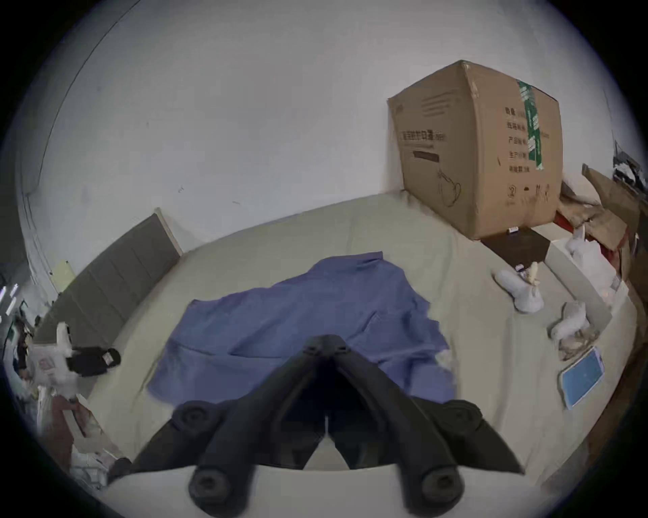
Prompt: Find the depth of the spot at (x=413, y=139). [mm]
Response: about 634 mm

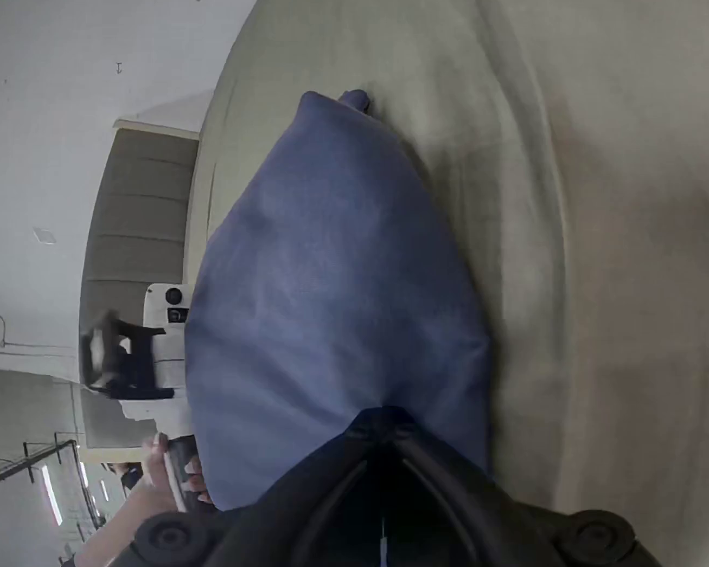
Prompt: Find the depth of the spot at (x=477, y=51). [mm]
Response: about 82 mm

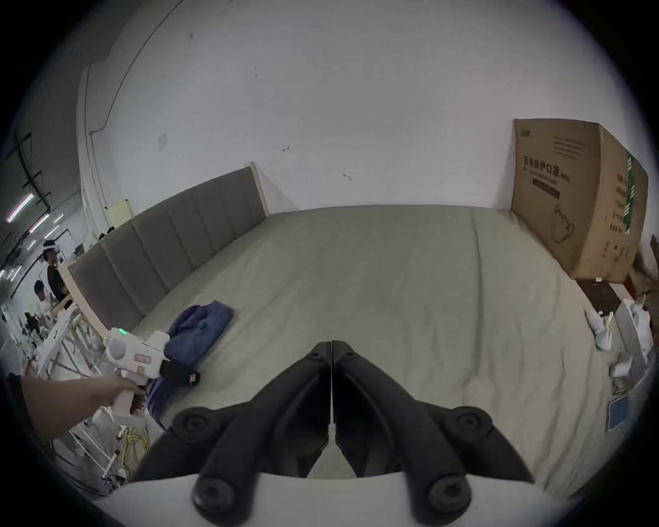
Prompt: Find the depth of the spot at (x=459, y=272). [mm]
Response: about 443 mm

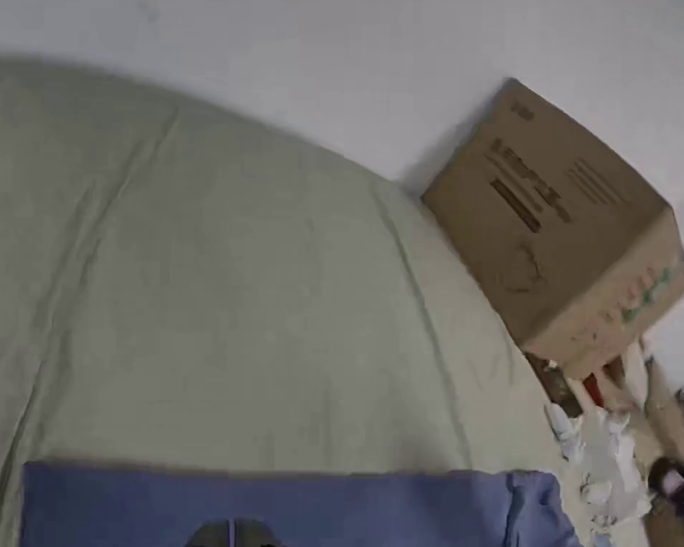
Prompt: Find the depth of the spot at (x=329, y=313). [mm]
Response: about 456 mm

